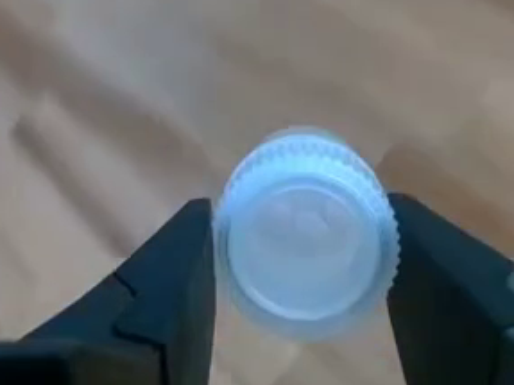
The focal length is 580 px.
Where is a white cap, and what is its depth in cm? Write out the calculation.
Location: (305, 217)
Opposite edges: (249, 155), (358, 319)
Size in the image = √((358 − 249)² + (319 − 155)²) = 197 px
Actual size ≈ 3.2 cm
Distance = focal length × actual size / size in the image = 580 × 3.2 / 197 = 9.4 cm
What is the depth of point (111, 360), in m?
0.048
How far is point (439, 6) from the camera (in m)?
0.353
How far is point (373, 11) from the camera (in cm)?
36.8
